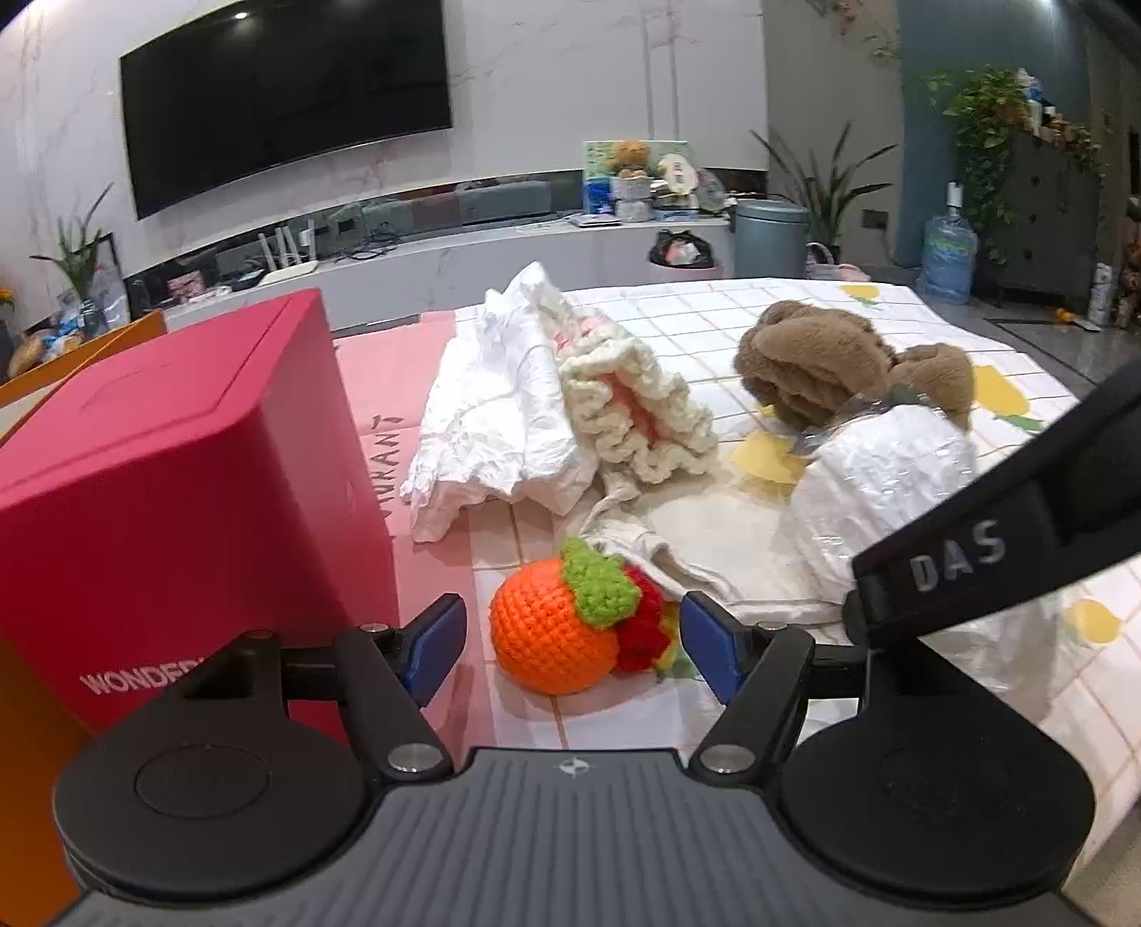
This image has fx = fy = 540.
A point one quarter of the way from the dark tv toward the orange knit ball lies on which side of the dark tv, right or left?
right
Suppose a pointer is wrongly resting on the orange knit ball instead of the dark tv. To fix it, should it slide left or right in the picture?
left
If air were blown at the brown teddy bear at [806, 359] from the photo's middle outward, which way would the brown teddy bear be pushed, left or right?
right
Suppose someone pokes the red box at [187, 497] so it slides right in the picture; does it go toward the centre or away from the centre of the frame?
toward the centre
